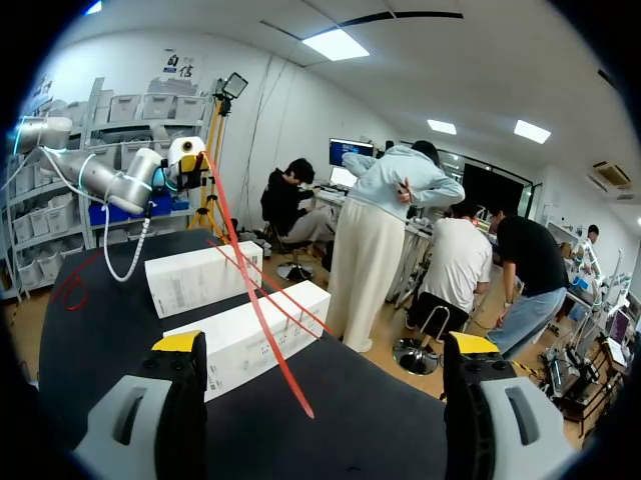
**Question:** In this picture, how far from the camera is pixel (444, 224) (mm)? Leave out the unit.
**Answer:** 1093

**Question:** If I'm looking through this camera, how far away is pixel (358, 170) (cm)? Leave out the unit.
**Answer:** 98.4

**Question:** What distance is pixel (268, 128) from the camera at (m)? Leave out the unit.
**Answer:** 2.466

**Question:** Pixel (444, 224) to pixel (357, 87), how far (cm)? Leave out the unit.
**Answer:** 320.2

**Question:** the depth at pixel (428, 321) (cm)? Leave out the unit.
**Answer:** 103.2

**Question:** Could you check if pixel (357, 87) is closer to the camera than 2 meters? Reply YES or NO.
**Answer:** NO.

